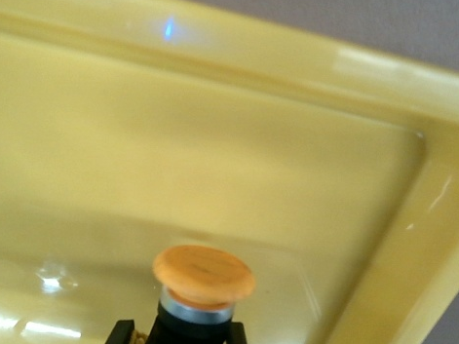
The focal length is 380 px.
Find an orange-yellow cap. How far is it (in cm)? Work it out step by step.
Location: (204, 274)
Opposite edges: (154, 260), (251, 293)
Apparent span = √((251 - 154)² + (293 - 260)²) = 102 px
Actual span ≈ 4.0 cm
Distance = focal length · actual span / apparent span = 380 · 4.0 / 102 = 14.9 cm
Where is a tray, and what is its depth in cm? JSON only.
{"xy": [439, 196], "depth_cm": 15.2}
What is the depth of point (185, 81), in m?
0.141
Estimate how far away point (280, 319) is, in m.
0.202
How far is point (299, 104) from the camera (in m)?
0.146
